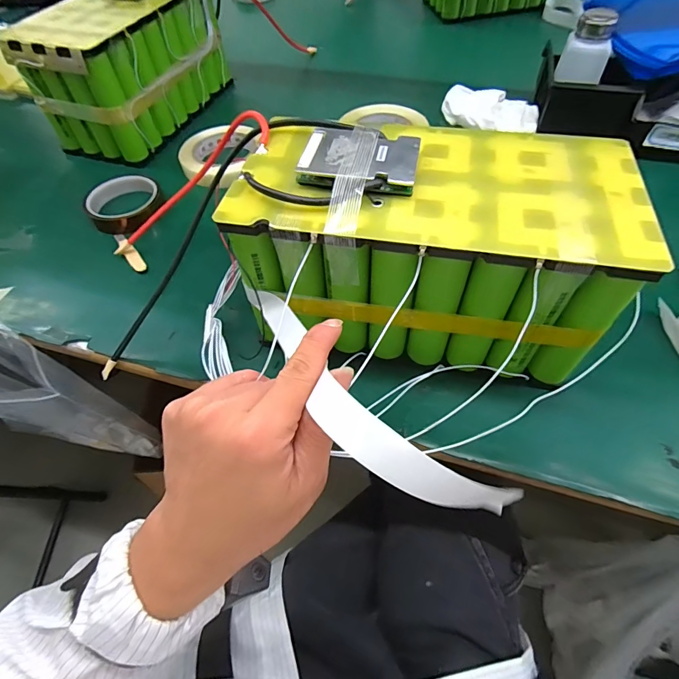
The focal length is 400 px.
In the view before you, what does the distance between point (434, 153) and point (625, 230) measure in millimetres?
137

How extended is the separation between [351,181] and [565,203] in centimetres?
13.9

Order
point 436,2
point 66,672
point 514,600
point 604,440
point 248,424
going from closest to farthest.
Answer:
point 248,424, point 66,672, point 604,440, point 514,600, point 436,2

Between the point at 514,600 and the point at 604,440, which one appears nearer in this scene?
the point at 604,440

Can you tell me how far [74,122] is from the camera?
54.2 centimetres

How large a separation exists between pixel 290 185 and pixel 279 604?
1.246 ft

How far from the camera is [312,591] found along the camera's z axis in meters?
0.41

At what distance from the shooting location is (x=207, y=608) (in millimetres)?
231

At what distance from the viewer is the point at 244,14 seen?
96.5 centimetres

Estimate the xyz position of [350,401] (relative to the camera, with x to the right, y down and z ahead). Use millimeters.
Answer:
(5, 28, 182)

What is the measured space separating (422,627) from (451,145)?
0.42 meters

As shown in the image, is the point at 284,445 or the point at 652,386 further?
the point at 652,386

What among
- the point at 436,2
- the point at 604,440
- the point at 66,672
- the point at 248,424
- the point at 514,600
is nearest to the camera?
the point at 248,424

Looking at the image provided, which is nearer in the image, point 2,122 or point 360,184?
point 360,184

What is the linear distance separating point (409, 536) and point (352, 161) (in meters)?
0.36

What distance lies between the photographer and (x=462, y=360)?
347 mm

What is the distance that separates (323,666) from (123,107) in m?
0.66

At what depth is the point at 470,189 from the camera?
0.903 feet

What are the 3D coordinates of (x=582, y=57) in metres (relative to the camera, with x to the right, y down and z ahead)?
(0.293, -0.341, 0.489)

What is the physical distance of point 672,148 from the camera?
497 millimetres

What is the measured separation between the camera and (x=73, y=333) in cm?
40.0

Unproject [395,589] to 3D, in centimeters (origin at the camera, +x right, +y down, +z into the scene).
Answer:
(5.6, 24.6, 39.9)

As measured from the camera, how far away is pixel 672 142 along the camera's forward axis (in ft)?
1.61
